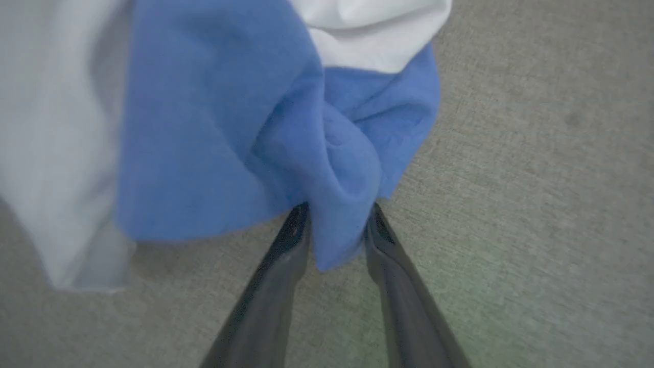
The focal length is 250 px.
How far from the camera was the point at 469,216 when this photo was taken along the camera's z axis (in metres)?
0.093

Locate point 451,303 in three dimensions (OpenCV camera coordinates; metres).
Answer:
(0.046, 0.044, 0.090)

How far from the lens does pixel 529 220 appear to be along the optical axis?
0.091 m

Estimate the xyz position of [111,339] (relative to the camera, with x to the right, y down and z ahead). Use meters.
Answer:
(-0.087, 0.064, 0.097)

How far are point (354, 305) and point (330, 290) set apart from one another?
0.010 metres

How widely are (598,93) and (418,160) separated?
81 millimetres

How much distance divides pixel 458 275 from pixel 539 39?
4.23 inches

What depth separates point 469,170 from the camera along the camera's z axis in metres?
0.095

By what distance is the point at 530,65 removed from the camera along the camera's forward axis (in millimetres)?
102

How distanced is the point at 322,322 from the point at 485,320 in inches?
2.30

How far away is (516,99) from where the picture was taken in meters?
0.100

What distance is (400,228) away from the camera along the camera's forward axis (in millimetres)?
96

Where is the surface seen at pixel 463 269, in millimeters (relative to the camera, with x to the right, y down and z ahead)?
(50, 32, 91)

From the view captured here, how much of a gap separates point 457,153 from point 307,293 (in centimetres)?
7.9

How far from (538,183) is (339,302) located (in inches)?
3.44

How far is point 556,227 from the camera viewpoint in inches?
3.53

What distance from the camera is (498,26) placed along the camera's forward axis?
108 millimetres

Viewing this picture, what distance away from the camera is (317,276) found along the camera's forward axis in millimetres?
98
